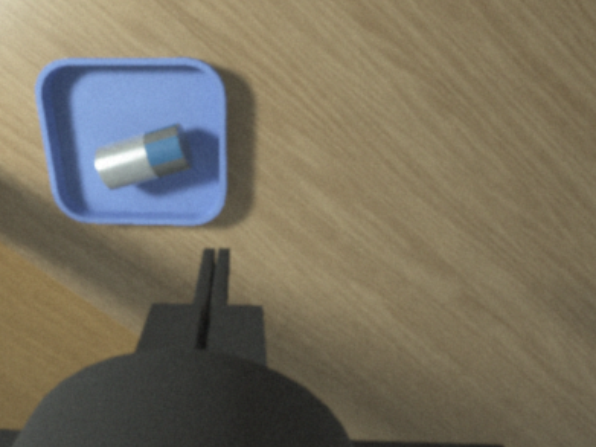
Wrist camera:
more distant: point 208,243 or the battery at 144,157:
Point 208,243
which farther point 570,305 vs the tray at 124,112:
Point 570,305
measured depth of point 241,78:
278 mm
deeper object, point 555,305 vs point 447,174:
Point 555,305
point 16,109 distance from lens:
265 mm
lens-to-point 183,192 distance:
304 mm
